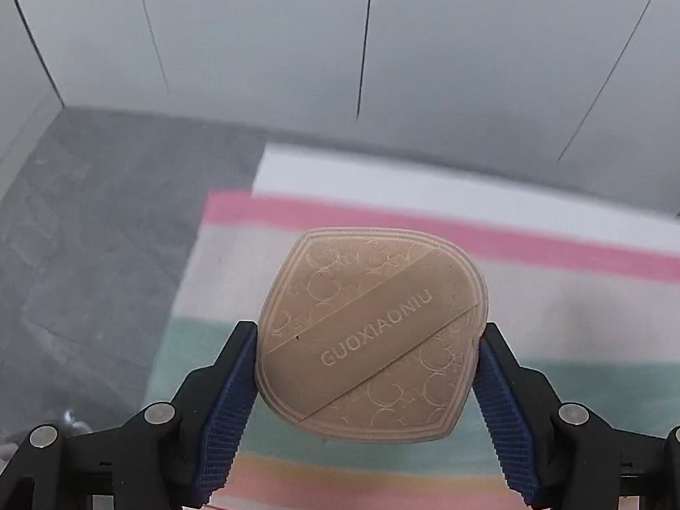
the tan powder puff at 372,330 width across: 2.3 inches
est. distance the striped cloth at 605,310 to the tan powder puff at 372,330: 11.4 inches
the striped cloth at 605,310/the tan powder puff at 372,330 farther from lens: The striped cloth
